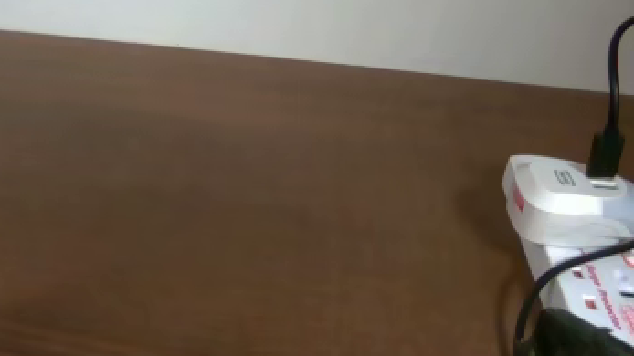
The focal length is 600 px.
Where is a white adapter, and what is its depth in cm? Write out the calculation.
Pixel: (572, 210)
Edge pixels: (568, 245), (578, 165)
Size in the image = √((578 − 568)² + (245 − 165)²) = 81 px
True size ≈ 4.9 cm
Depth = focal length × true size / size in the image = 600 × 4.9 / 81 = 36.3 cm
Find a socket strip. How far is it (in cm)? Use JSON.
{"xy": [612, 291], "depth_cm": 31.0}
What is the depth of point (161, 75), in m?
0.587
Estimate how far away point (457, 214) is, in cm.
41.1
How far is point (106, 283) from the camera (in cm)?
33.9
